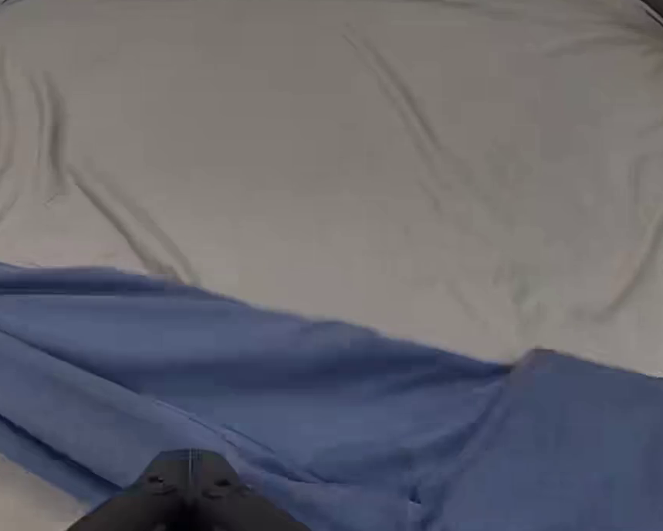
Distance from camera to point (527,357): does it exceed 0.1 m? Yes
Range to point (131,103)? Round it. About 49 cm
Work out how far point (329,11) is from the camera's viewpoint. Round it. About 65 cm
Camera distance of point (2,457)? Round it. About 21 cm
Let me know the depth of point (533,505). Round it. About 21 cm
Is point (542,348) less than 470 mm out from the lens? Yes
